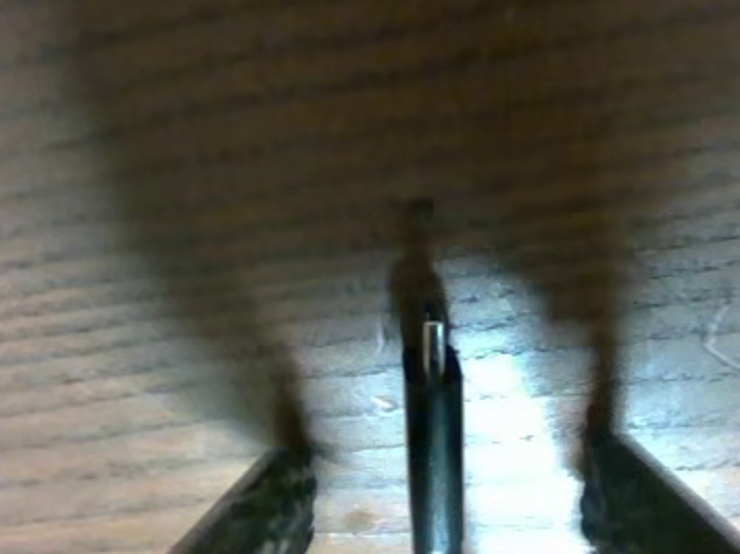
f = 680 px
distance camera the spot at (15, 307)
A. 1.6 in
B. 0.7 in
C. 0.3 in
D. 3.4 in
D.

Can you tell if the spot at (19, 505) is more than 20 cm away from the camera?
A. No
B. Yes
A.

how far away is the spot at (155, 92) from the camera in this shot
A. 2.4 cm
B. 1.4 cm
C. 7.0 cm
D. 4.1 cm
C.

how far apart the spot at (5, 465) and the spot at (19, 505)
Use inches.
0.4 in.

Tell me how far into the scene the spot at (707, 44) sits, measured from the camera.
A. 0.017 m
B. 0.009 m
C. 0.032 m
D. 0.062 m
D.

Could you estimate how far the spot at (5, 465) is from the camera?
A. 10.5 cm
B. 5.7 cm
A.

